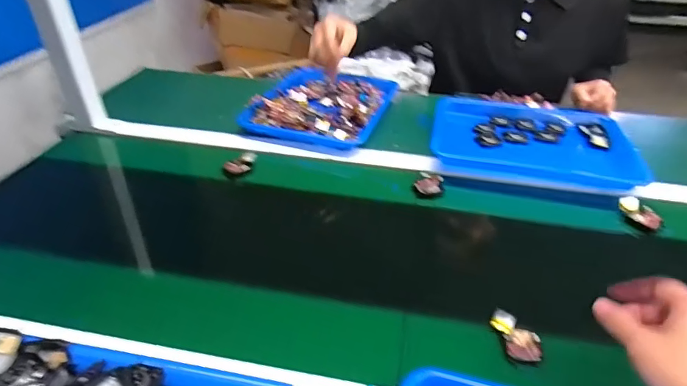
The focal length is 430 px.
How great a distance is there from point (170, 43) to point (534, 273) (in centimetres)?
169.9

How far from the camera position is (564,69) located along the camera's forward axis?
977 millimetres

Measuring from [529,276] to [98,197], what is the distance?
918mm

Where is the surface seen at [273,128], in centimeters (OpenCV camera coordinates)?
(-12.6, -11.7, 78.4)

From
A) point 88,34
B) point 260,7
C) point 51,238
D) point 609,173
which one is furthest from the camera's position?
point 260,7

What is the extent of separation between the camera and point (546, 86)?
995 millimetres

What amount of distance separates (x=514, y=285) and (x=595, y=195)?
1.265ft

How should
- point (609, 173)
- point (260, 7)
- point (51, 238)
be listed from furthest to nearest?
point (260, 7)
point (51, 238)
point (609, 173)

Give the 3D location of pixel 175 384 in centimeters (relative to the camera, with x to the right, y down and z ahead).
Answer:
(-14.6, 16.7, 37.9)

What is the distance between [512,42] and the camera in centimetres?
91.2

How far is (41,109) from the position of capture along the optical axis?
1.407 m

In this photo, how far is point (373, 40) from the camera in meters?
0.952

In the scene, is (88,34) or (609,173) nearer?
(609,173)

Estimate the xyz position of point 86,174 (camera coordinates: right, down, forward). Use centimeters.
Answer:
(-48.4, -3.5, 81.9)

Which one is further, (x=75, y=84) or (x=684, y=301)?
(x=75, y=84)

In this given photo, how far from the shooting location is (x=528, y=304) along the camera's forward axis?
3.144ft

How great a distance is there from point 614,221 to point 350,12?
3.826ft

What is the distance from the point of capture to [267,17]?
1893mm

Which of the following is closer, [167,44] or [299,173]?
[299,173]

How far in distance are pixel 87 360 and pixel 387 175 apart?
18.00 inches

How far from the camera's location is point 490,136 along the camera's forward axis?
77.2 centimetres

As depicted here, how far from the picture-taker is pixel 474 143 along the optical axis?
753mm

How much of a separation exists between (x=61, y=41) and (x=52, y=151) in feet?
0.618
